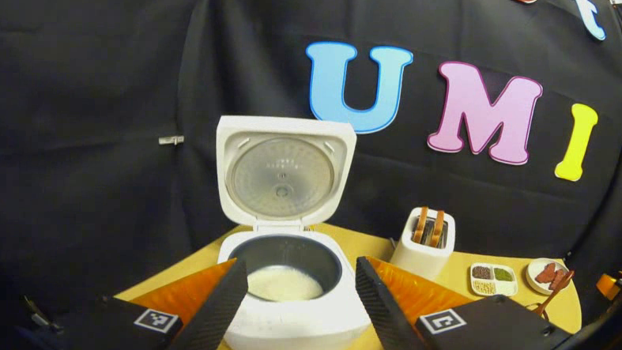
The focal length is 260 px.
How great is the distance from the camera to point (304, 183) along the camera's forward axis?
0.484 m

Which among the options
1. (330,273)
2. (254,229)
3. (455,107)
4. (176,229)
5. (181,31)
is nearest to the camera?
(330,273)

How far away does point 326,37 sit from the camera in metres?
0.680

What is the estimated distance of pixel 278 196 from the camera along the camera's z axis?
49.3 cm

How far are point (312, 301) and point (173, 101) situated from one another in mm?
902

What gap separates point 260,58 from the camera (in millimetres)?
764

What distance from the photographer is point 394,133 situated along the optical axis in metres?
0.711

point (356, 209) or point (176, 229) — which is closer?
point (356, 209)

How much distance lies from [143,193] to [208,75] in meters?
0.570

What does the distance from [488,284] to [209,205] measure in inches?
40.67

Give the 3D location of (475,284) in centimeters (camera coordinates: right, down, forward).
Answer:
(42.9, 34.1, 49.9)

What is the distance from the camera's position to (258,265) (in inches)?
19.67

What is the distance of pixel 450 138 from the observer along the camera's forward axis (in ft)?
2.144

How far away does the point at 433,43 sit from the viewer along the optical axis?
0.582 meters

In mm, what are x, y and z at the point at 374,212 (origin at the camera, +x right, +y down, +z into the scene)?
(203, 141, 790)

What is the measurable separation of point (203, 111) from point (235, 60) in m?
0.253

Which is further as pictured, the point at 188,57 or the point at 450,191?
the point at 188,57

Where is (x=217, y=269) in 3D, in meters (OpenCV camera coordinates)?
(-0.054, 0.066, 0.134)

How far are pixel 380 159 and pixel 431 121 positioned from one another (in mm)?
201

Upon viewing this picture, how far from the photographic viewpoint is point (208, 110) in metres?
0.865

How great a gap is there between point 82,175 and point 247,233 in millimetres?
619

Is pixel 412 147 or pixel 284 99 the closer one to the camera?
pixel 412 147

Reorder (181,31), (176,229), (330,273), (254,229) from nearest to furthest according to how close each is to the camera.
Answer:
(330,273) < (254,229) < (181,31) < (176,229)
